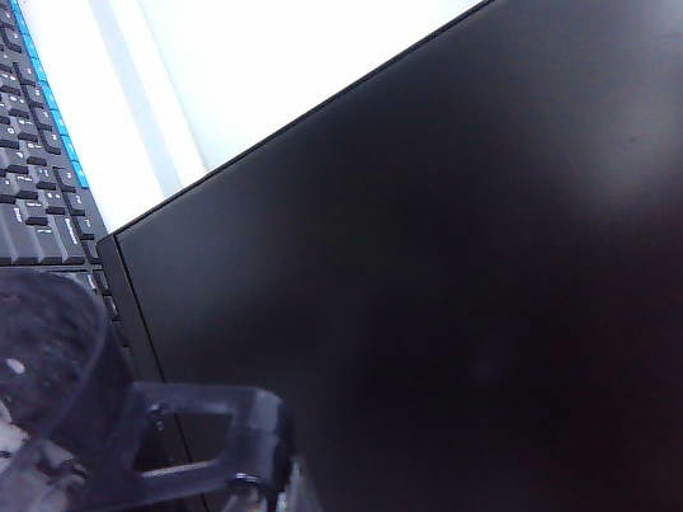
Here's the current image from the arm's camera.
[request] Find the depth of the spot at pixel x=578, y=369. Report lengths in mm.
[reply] 229 millimetres
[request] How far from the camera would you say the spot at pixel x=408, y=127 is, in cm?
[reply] 26 centimetres
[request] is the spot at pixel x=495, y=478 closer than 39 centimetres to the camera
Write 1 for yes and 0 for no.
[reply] 1
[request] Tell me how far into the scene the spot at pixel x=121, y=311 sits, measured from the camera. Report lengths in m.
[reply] 0.32 metres
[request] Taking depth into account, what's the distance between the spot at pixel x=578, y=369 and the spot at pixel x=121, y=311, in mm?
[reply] 234 millimetres
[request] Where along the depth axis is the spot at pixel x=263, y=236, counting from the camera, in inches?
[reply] 11 inches
